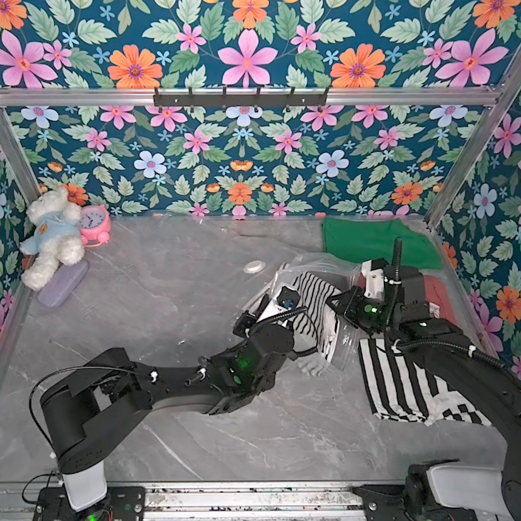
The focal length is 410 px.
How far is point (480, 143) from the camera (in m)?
1.031
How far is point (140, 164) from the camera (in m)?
1.110
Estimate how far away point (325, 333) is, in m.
0.859
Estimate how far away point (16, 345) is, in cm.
97.7
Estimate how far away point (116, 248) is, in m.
1.161
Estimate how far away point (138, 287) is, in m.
1.075
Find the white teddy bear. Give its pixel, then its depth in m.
(55, 237), 1.078 m
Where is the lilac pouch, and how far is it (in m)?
(65, 278), 1.045 m
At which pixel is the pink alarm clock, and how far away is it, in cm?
(95, 222), 118.8 cm
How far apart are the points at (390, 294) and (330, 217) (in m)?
0.603
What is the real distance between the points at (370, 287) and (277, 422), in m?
0.344
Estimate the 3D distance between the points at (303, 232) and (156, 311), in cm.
48.4
